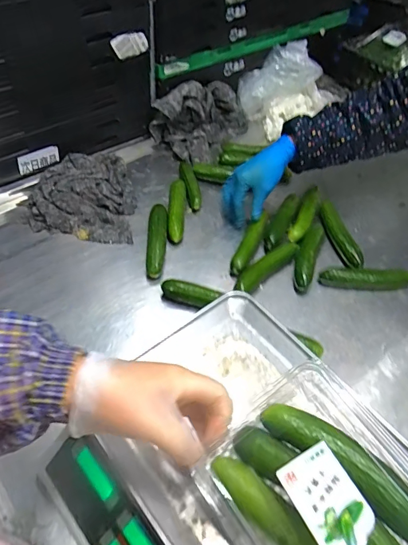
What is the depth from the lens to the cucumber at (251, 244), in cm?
72.8
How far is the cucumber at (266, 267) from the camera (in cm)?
69.4
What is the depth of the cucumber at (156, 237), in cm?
70.2
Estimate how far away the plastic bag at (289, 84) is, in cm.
96.6
